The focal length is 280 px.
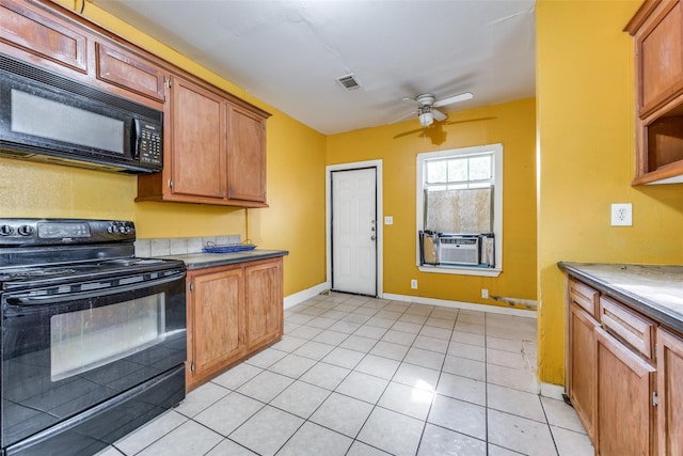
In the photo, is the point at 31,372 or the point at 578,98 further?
the point at 578,98

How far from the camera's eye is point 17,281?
1.18m

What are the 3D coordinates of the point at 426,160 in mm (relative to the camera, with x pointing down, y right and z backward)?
(-947, 1196, -3959)

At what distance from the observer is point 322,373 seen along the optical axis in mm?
2160

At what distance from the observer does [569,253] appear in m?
1.79

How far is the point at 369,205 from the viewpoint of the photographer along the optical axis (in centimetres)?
440

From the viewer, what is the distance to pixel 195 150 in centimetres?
223

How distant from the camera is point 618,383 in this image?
111cm

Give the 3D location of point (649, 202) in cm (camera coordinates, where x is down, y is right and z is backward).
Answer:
(-15, 178, -163)

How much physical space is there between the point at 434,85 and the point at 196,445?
11.8 ft

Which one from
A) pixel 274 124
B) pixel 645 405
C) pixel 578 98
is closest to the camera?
pixel 645 405

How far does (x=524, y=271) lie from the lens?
343 centimetres

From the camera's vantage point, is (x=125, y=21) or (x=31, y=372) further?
(x=125, y=21)

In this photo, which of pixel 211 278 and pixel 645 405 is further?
pixel 211 278

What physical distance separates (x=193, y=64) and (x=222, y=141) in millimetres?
871

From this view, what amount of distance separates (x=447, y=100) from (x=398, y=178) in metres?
1.37

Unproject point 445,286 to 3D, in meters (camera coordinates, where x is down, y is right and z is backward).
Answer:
(0.80, 1.43, -3.85)

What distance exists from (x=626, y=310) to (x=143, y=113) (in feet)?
9.10

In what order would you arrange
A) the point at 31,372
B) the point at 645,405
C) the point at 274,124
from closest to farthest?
1. the point at 645,405
2. the point at 31,372
3. the point at 274,124

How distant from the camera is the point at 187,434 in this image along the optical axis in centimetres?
155

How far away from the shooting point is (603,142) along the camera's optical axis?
1.71m

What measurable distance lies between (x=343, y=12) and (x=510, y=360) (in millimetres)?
2997

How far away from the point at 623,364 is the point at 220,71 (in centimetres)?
352
